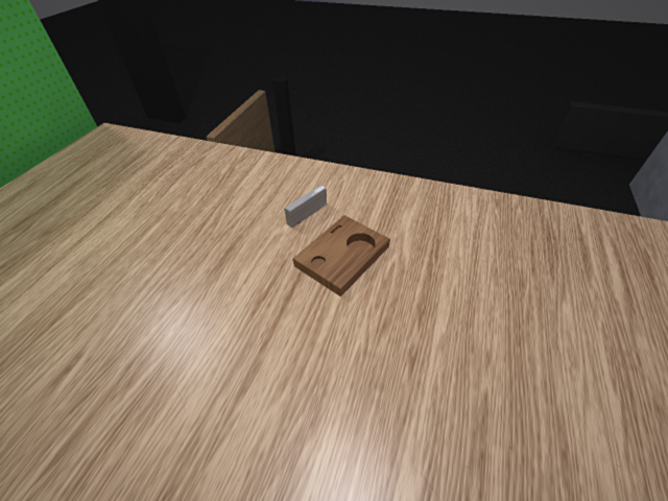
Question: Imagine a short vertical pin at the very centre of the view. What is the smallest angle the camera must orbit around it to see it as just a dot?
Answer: Around 43°.

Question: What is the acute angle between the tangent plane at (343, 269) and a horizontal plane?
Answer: Around 0°.

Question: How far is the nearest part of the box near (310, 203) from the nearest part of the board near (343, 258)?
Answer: Around 38 mm.

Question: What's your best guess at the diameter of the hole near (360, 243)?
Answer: Around 31 mm.

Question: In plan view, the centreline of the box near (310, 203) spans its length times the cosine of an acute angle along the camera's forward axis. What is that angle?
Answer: Around 44°.

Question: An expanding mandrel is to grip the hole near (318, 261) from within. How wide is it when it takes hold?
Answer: Around 15 mm.

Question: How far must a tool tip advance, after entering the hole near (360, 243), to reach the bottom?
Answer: Around 12 mm.

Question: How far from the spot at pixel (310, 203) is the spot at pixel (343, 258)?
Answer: Around 89 mm.

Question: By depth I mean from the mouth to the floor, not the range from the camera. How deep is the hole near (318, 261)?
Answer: Around 4 mm.

